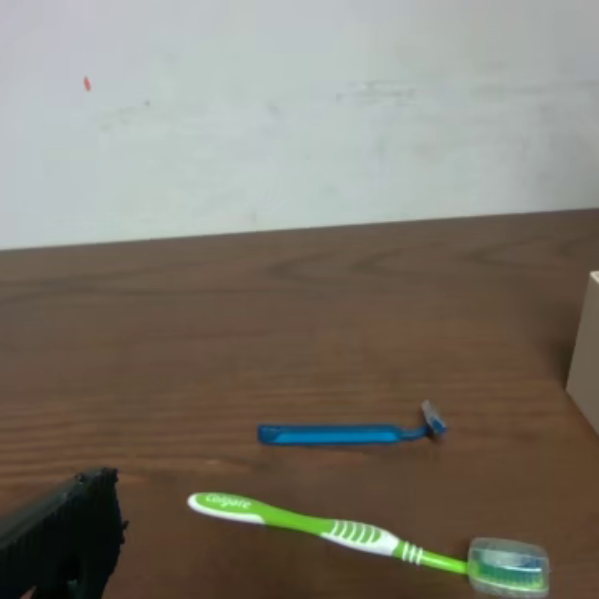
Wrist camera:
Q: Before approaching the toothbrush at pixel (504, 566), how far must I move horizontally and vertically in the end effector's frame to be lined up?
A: right by 6.4 centimeters / down by 14.6 centimeters
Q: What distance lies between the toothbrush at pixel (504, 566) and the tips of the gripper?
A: 18.7 centimeters
